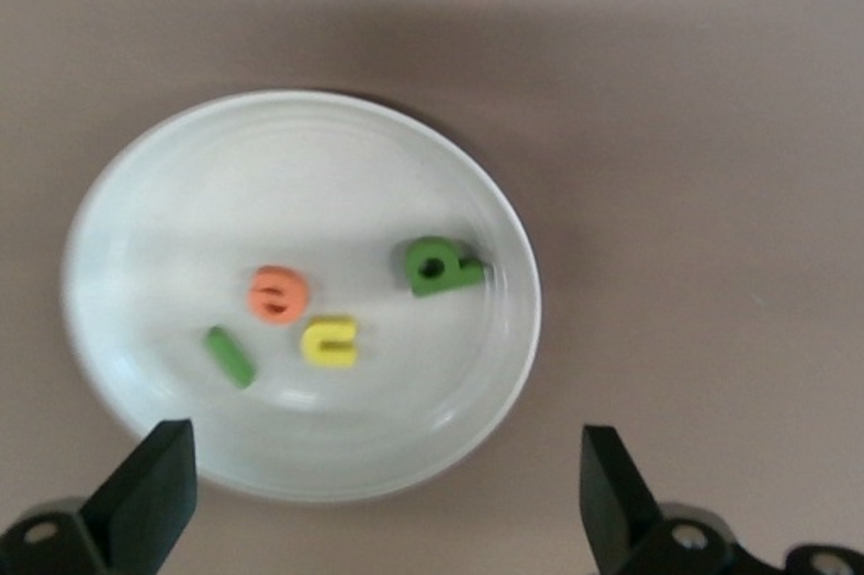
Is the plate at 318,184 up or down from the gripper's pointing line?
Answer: up
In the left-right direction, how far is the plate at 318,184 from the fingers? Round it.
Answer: 4 cm left
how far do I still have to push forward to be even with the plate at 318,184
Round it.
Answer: approx. 12 cm
